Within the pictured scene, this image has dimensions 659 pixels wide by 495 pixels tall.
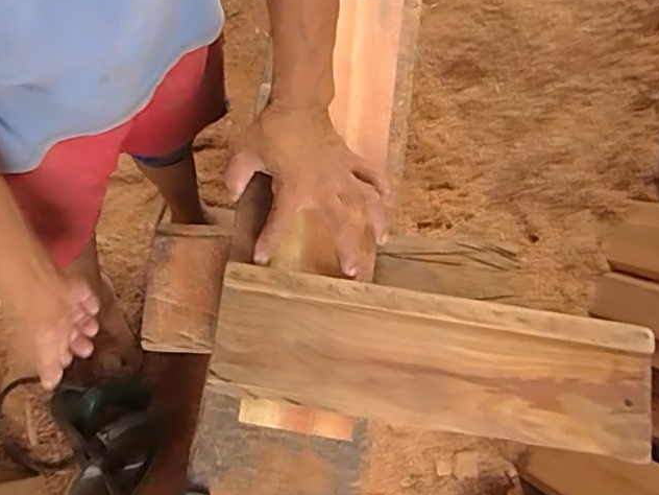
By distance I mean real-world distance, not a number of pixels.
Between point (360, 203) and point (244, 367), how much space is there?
18.1cm

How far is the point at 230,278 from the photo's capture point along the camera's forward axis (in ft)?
1.82

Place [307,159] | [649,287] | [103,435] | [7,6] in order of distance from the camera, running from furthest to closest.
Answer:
[103,435] > [649,287] > [307,159] > [7,6]

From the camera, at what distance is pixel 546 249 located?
925 millimetres

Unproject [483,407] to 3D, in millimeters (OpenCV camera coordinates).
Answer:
(135, 141, 558)

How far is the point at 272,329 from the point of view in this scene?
1.814ft

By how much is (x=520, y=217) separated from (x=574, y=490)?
14.90 inches

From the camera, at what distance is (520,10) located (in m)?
0.91

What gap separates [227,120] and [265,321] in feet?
2.79

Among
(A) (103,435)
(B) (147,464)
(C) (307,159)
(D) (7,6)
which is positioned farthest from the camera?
(B) (147,464)

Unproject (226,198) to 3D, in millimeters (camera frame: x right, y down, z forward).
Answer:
(-220, -103, 1273)

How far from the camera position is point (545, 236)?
93.2cm

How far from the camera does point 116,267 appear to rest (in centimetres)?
120.7

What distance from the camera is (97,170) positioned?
27.29 inches

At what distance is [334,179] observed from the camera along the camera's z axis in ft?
1.84

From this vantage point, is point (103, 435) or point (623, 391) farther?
point (103, 435)

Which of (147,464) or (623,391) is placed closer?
(623,391)

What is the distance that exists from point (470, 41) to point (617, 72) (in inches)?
8.96

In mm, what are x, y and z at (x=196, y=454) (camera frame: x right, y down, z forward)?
(-133, 206, 605)

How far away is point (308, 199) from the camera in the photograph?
55.2 cm

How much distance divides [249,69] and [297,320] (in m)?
0.94

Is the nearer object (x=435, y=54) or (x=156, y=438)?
(x=435, y=54)

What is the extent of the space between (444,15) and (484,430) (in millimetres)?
618
